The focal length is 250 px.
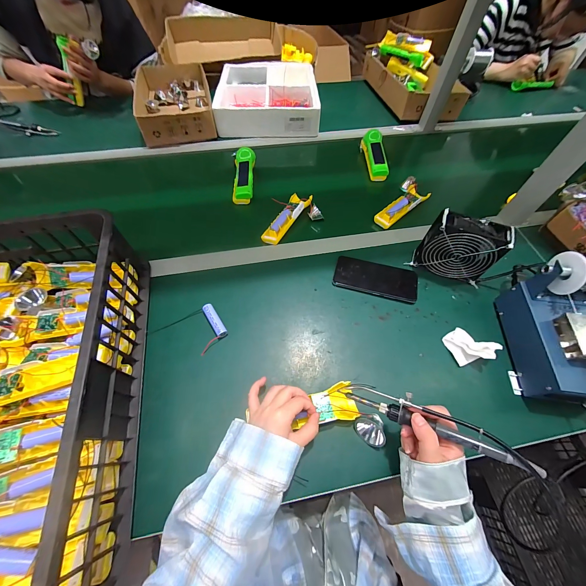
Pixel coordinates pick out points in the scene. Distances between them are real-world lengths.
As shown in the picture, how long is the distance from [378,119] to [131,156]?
0.803 m

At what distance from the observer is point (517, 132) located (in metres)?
1.082

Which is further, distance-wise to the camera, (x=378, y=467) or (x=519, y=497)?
(x=519, y=497)

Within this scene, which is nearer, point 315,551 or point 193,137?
point 315,551

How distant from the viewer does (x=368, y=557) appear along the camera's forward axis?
0.373 m

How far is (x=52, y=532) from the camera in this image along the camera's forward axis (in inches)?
8.59

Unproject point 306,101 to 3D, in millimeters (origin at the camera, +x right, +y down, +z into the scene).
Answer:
(43, -639, 847)

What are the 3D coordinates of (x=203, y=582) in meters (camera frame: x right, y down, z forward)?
(-0.086, 0.279, 0.245)

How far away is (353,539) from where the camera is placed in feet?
1.370

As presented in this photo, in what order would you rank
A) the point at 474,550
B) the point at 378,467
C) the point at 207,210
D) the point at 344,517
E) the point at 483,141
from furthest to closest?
1. the point at 483,141
2. the point at 207,210
3. the point at 344,517
4. the point at 378,467
5. the point at 474,550

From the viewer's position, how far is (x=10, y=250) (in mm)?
433

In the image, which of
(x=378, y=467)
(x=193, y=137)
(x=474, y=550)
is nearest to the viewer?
(x=474, y=550)

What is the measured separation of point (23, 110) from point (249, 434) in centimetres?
134.3

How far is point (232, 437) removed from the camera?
0.342 m

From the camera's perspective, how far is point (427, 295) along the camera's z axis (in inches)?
19.58

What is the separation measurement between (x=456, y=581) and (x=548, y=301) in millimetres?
406

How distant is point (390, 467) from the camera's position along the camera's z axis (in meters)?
0.353

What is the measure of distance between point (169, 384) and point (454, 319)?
510 mm

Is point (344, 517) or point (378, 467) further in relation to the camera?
point (344, 517)

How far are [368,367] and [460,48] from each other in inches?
33.42

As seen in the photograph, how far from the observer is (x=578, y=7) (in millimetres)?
857

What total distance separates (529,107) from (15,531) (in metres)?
1.900

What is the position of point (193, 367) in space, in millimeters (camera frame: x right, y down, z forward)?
(-164, 123, 421)
